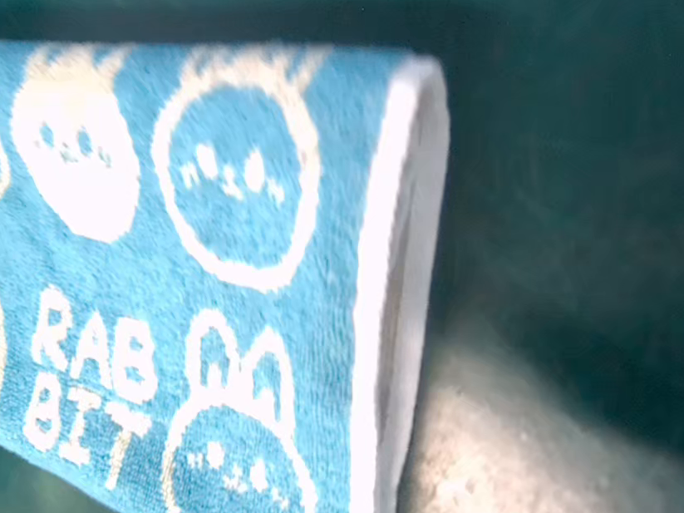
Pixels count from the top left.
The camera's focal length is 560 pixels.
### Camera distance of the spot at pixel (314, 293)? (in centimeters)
Roughly 12.1cm

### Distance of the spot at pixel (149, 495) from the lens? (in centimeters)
Roughly 15.3cm

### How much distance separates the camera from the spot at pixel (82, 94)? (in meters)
Roughly 0.140m

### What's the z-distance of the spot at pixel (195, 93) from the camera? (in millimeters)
Roughly 124mm

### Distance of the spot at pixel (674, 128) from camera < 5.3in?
Yes

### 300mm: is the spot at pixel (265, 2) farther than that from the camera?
No

